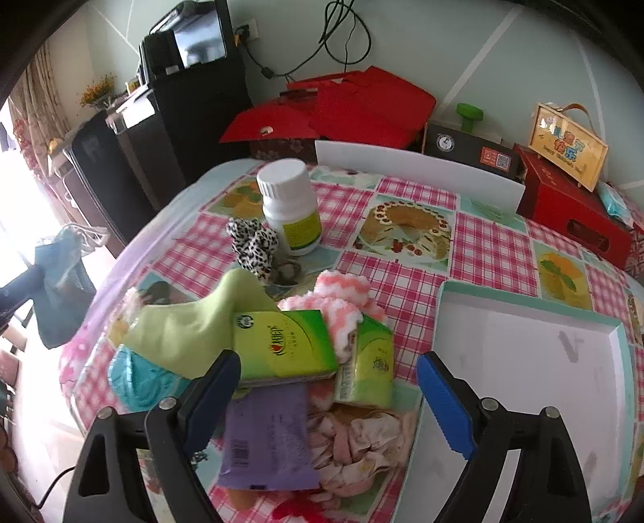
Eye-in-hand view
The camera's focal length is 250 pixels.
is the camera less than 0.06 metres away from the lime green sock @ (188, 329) No.
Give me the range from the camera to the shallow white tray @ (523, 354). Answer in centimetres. 17.3 centimetres.
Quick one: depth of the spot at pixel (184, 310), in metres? 0.149 metres.
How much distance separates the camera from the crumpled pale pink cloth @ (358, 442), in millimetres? 142 millimetres.
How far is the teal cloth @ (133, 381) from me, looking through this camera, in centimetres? 11.2 centimetres.
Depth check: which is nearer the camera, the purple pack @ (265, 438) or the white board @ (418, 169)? The purple pack.
